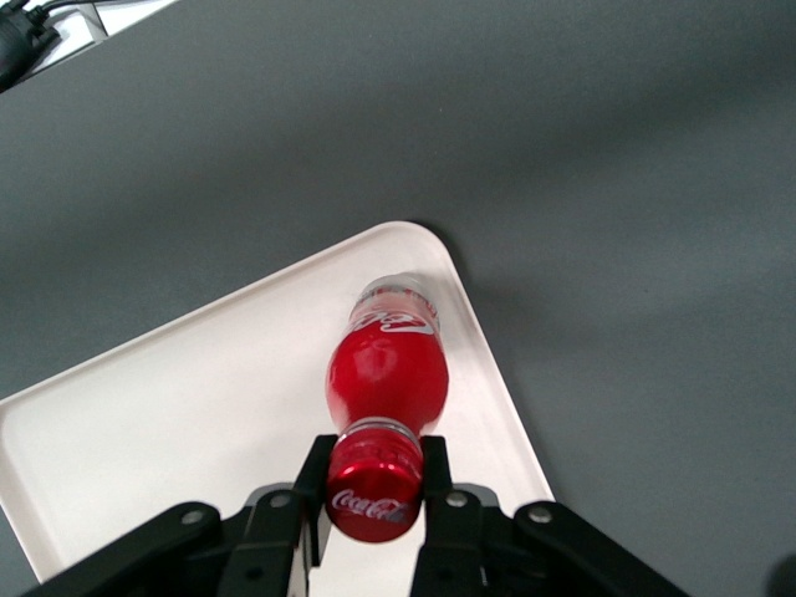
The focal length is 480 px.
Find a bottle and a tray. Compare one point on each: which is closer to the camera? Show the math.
Bottle: pixel (388, 370), depth: about 17.9 cm
Tray: pixel (203, 409), depth: about 33.0 cm
Comparison: 17.9 < 33.0
Closer: bottle
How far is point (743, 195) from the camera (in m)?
0.28
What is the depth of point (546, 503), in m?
0.11
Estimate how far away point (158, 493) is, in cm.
34.1
